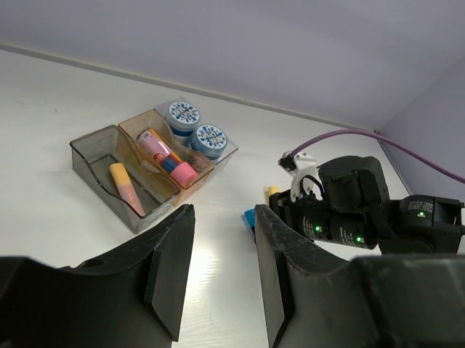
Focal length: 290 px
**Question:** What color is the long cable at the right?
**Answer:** The cable is purple.

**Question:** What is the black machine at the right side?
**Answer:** Another robot arm's gripper

**Question:** Teleop check — nudging the hand 0.1 m forward, would it still be short of the orange highlighter @ (127, 188)? Yes or no?
**Answer:** yes

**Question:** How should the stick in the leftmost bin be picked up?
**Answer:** Grip across its narrow sides, then lift straight up

**Question:** what's the side-to-side gap from the fingers to the orange highlighter @ (127, 188)
Report lengths in m.
**Answer:** left 0.165 m

**Question:** How far across, left or right, is the tan bin @ (138, 123) from the jaws? Report lengths in m.
**Answer:** left 0.161 m

